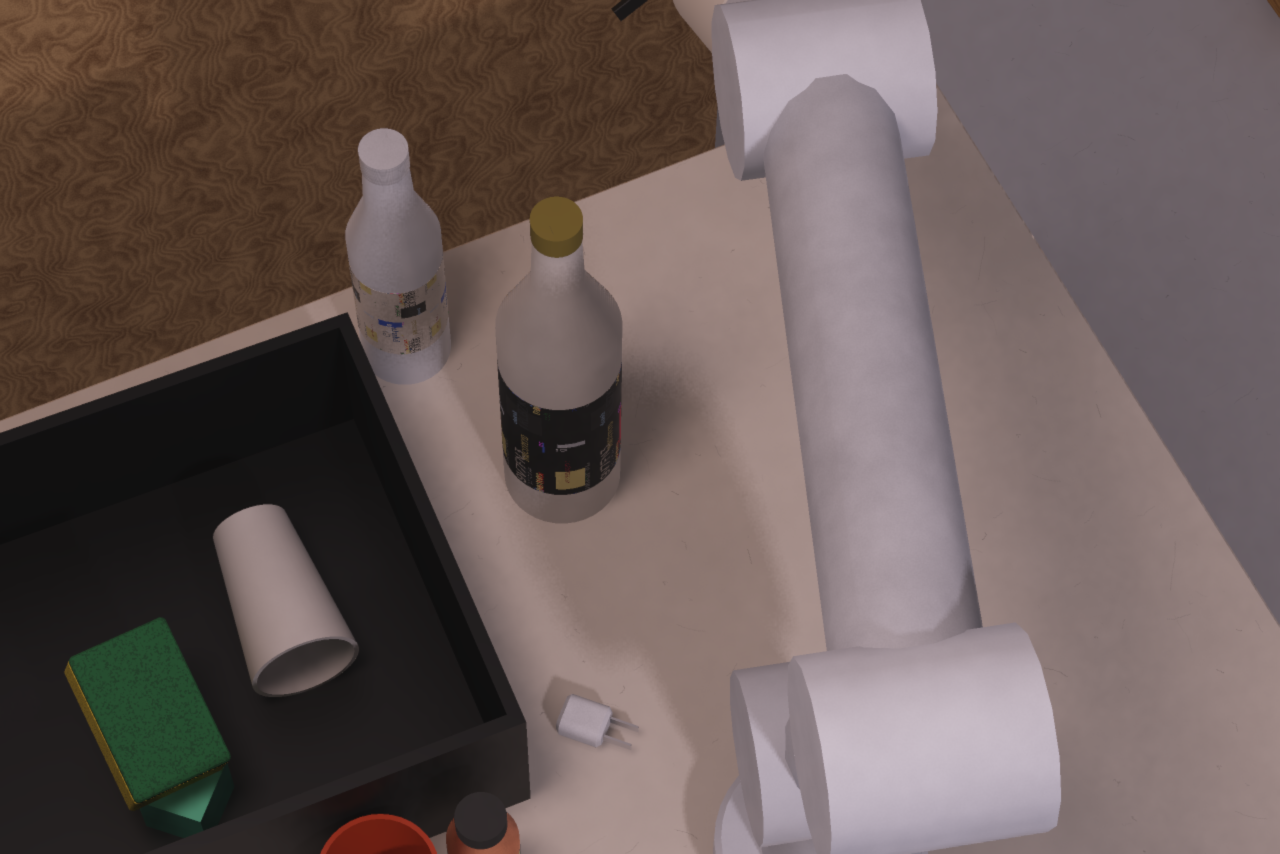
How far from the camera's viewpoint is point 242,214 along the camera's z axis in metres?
2.35

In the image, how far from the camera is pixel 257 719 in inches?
68.45

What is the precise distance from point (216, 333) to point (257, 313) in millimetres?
40

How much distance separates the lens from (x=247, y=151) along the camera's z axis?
2284mm

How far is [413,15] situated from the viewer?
2231mm

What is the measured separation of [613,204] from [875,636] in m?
0.70

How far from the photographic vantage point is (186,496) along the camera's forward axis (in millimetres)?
1814

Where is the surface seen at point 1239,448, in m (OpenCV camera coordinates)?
(0.554, 0.020, 2.584)

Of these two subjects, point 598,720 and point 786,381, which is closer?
point 598,720

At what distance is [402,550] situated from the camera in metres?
1.80

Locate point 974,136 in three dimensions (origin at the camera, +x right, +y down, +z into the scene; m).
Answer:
(0.329, -0.286, 2.750)

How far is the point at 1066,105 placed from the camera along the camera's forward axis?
277.0cm

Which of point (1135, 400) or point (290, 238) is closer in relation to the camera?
point (1135, 400)

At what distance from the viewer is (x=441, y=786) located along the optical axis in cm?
164.4

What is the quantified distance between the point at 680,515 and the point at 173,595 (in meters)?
0.33

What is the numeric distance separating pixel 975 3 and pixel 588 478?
3.996ft

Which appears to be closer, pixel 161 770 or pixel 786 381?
pixel 161 770
